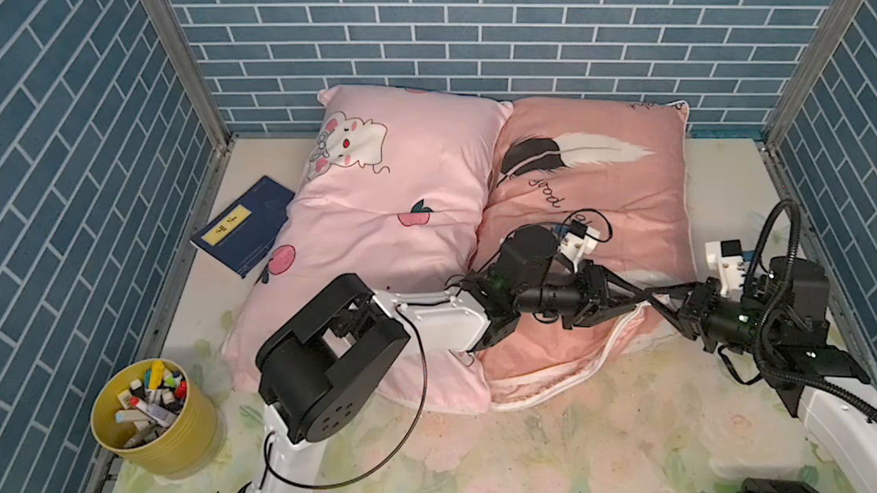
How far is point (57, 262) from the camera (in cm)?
78.1
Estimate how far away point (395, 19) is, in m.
1.058
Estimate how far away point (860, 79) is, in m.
0.998
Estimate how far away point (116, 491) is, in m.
0.799
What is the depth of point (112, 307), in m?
0.899
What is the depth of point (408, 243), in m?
0.923
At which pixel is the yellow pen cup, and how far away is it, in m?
(147, 415), 0.738 m
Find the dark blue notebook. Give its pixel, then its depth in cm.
(246, 230), 107.5 cm
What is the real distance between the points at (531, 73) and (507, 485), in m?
0.733
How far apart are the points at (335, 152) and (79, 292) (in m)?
0.433
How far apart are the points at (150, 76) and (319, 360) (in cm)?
74.0
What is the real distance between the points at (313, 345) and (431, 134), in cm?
58.2
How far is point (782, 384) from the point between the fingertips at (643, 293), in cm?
22.8
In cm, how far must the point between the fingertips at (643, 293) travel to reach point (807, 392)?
25.8
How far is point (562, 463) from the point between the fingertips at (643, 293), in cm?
26.7
